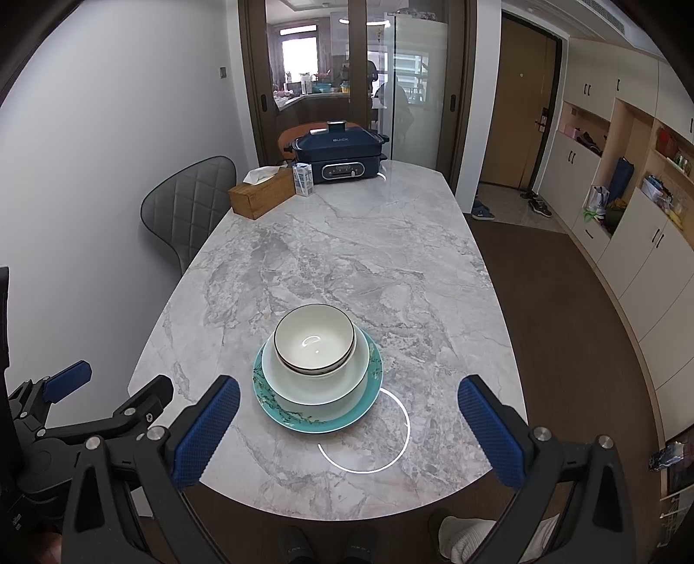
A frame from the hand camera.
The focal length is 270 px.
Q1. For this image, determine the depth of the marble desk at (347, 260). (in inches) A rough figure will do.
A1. Estimated at 25 in.

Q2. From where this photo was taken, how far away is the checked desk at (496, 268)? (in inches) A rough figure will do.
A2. I'd need a view that shows the checked desk, and this one doesn't.

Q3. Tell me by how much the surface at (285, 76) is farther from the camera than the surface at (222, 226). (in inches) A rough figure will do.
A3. The surface at (285, 76) is 25 in farther back.

